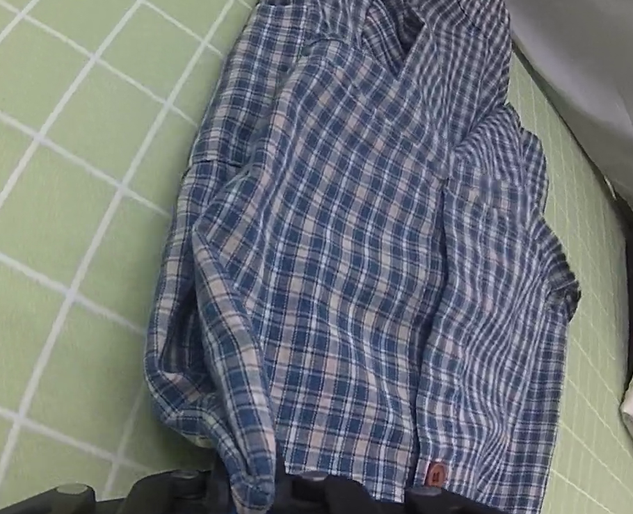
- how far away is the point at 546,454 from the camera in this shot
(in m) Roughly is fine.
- 0.27m
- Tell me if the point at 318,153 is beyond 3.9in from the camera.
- Yep
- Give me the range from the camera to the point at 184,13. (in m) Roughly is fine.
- 0.23m
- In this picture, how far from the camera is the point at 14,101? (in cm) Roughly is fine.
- 16cm
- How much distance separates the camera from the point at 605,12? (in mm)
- 472mm
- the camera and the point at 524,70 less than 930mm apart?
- Yep
